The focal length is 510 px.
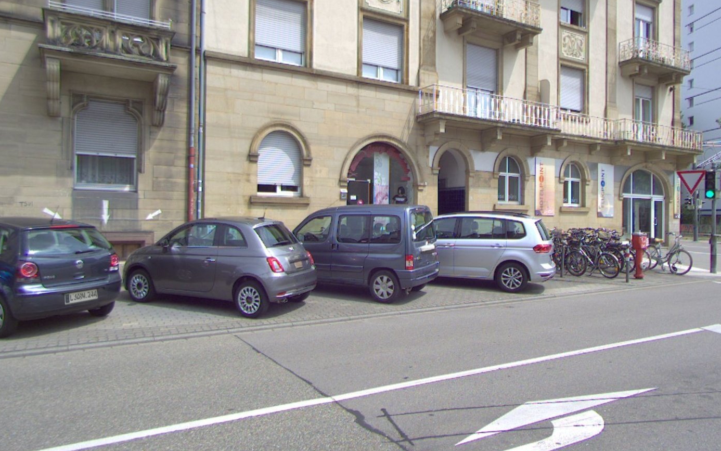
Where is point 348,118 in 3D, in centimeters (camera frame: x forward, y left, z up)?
(1585, 36, 320)

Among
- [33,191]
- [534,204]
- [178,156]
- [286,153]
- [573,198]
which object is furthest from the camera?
[573,198]

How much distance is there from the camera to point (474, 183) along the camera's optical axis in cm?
1850

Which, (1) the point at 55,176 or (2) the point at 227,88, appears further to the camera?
(2) the point at 227,88

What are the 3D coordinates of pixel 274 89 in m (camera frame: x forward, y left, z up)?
(14.68, 2.48, 3.78)

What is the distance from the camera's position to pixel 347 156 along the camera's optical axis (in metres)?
15.9

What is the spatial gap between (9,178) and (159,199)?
3.20 metres

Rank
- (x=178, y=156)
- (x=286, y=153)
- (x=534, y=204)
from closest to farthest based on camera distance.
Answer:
(x=178, y=156) < (x=286, y=153) < (x=534, y=204)

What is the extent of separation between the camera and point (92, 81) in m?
12.3

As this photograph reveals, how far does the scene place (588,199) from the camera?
21674 millimetres

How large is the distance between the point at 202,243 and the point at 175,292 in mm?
1689

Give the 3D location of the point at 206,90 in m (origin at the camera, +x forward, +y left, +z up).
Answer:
(13.73, 4.14, 3.48)

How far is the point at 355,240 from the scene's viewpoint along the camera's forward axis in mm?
9771

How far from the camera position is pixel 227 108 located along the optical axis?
1399 cm

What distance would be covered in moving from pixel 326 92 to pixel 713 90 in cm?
7800

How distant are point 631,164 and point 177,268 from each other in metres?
21.5

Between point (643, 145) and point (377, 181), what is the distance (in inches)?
555

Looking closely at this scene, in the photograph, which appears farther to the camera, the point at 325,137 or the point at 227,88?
the point at 325,137

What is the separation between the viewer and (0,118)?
1149 cm

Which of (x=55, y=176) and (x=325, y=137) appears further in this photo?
(x=325, y=137)

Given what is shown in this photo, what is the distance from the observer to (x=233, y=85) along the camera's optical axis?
1407 cm

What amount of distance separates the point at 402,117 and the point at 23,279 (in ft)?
40.8

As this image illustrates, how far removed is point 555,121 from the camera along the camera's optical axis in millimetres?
19397
